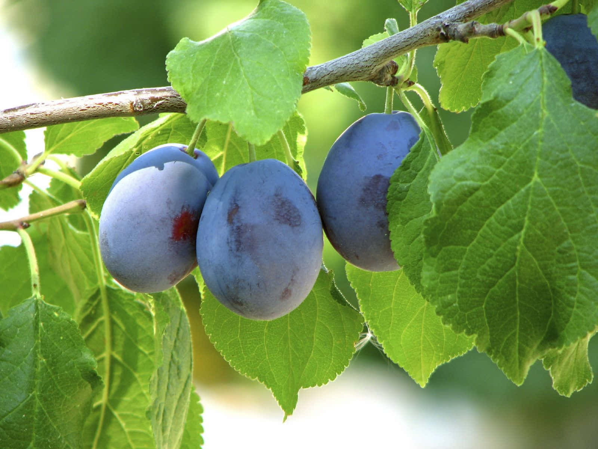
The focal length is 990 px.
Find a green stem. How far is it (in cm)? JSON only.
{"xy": [417, 119], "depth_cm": 27.9}
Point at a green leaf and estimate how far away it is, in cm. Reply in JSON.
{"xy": [410, 208], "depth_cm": 26.0}
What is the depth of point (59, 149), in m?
0.38
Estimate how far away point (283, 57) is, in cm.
25.1
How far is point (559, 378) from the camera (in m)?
0.27
